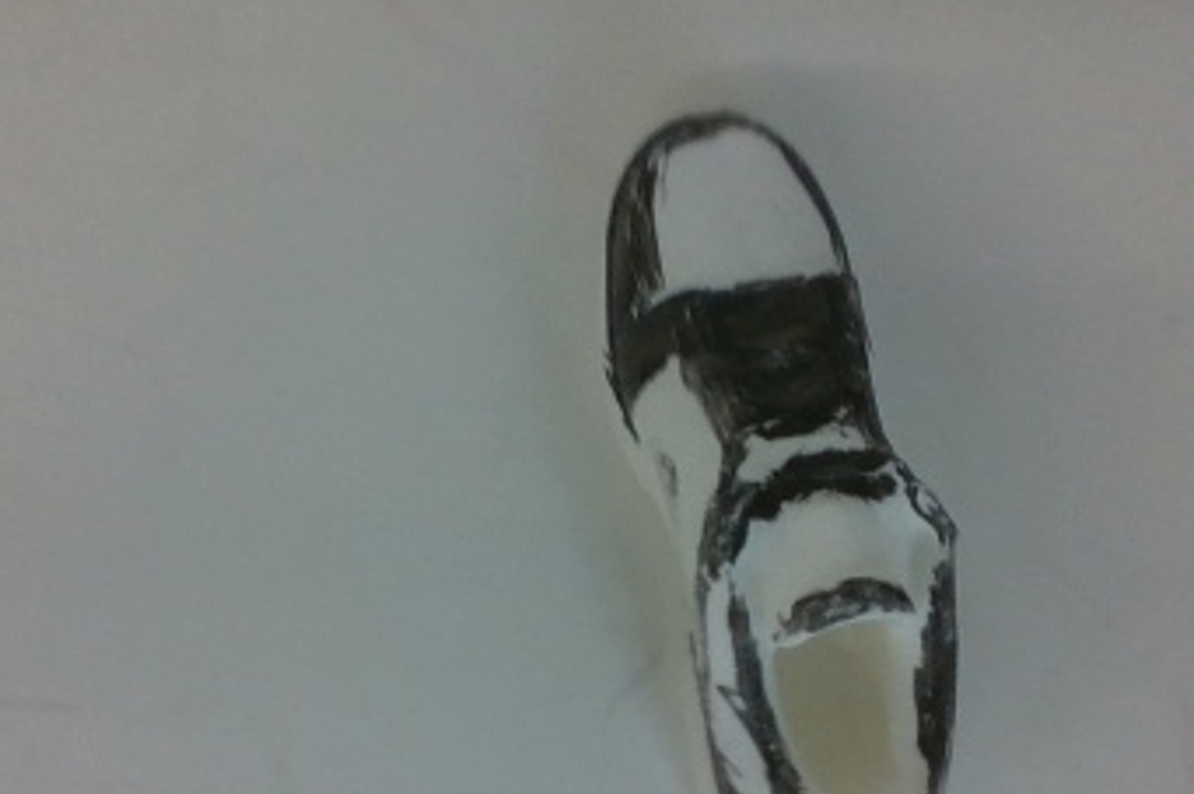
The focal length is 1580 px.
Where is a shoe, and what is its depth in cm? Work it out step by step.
Position in the image: (782, 508)
Endpoints: (669, 531), (913, 468)
Span in pixels = √((913 − 669)² + (531 − 468)²) = 252 px
Actual span ≈ 4.8 cm
Depth = focal length × actual span ÷ span in pixels = 1580 × 4.8 ÷ 252 = 30.1 cm
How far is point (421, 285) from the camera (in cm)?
35.0
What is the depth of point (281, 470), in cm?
34.0
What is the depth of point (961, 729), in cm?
34.0
